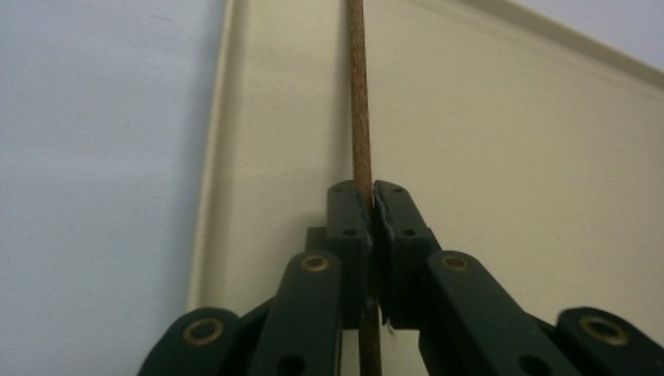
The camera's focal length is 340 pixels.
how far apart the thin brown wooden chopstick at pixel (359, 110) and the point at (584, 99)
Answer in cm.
I get 19.3 centimeters.

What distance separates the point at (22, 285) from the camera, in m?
Somewhere near 0.085 meters.

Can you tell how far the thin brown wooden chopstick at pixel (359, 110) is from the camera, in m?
Estimated at 0.137 meters.

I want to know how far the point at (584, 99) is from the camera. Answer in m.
Maybe 0.233 meters.

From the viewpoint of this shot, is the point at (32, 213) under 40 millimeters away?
no

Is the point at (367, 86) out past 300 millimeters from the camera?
no

